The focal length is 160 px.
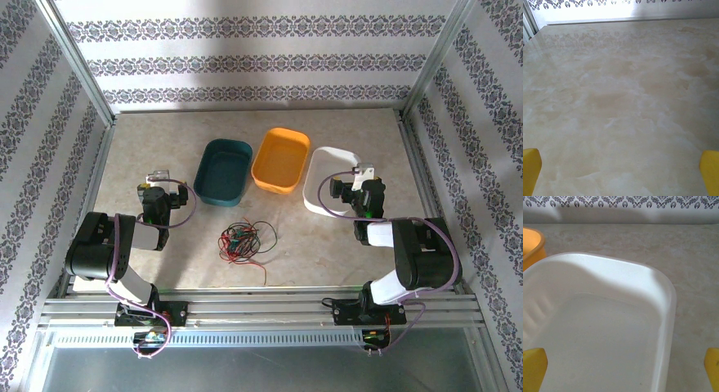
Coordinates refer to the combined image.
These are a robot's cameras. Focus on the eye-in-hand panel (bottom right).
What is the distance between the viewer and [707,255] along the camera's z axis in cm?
31.3

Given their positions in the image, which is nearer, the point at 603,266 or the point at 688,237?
the point at 603,266

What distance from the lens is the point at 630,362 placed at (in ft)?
0.556

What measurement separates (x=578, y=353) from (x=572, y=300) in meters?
0.081

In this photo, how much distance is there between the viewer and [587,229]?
392 millimetres

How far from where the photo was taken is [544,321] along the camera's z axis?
0.204 meters

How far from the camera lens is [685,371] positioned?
6.47 inches

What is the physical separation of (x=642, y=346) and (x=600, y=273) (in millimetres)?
105

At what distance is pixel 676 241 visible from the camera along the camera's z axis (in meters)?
0.353

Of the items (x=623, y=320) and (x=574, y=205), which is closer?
(x=623, y=320)

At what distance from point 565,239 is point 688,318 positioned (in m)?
0.302

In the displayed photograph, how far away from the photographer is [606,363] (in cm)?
17.0

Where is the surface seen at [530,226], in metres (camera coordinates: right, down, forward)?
(-0.227, -0.169, 0.406)

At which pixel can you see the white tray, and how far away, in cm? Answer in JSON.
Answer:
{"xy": [617, 270], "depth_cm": 20.0}

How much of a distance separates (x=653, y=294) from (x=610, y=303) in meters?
0.064

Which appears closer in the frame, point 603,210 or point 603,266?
point 603,266

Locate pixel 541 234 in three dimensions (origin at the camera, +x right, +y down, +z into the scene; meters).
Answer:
(-0.118, -0.088, 0.240)

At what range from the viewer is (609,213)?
1.355 ft
